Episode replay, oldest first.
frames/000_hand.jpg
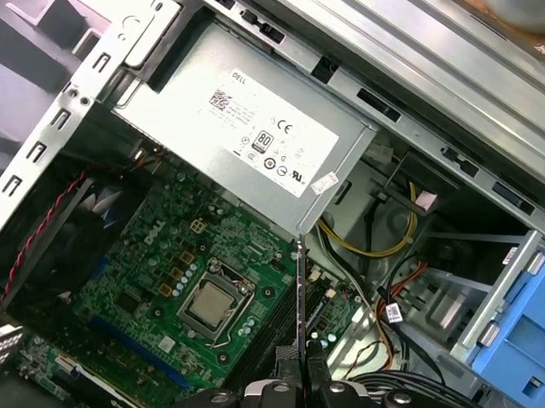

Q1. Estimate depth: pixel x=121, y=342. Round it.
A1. 33 cm

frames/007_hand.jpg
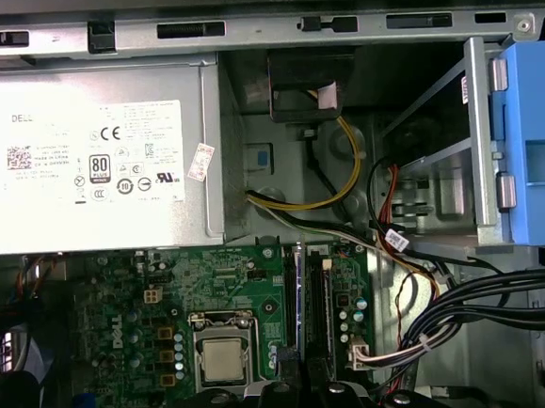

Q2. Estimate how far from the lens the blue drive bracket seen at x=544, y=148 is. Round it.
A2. 15 cm

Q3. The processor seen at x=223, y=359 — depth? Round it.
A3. 29 cm

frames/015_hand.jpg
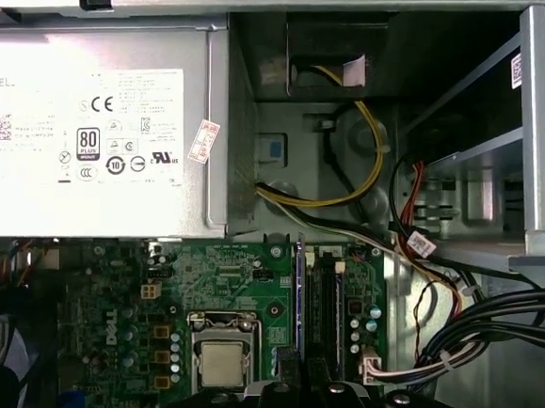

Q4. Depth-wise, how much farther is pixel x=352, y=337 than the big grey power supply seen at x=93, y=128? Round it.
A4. 12 cm

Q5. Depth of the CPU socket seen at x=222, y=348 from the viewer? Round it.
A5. 26 cm

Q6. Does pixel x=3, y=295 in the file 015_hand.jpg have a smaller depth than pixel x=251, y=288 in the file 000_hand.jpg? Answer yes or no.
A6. yes

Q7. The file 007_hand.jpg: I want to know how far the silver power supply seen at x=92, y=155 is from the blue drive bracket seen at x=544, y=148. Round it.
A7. 19 cm

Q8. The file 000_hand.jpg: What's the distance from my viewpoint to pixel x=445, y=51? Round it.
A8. 38 cm

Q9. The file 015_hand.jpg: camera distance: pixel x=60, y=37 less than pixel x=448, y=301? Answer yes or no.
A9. yes

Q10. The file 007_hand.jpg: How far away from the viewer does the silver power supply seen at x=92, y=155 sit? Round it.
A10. 16 cm

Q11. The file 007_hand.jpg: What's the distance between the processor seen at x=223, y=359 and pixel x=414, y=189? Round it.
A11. 20 cm

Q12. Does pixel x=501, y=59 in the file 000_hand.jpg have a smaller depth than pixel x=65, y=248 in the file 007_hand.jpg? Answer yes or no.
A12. no

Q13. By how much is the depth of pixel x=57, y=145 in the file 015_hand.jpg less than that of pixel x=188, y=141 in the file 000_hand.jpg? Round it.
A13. 8 cm

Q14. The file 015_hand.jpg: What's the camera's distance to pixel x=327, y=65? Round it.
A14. 14 cm

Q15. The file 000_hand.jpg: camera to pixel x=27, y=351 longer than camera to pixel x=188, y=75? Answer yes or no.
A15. yes

